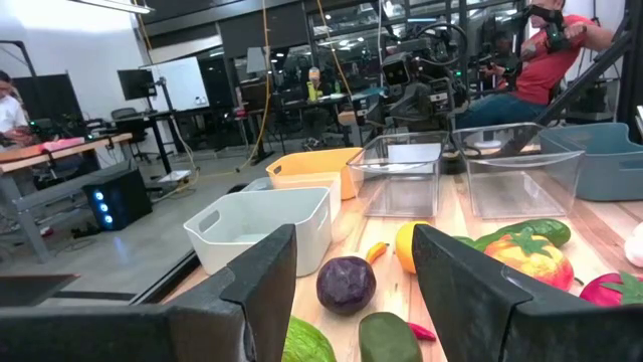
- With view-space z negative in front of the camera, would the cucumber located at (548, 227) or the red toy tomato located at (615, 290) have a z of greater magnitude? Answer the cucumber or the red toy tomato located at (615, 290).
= the cucumber
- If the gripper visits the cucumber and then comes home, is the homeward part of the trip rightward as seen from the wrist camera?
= no
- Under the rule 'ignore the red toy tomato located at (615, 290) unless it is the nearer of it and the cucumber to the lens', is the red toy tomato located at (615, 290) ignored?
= no
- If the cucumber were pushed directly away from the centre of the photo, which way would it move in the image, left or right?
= right
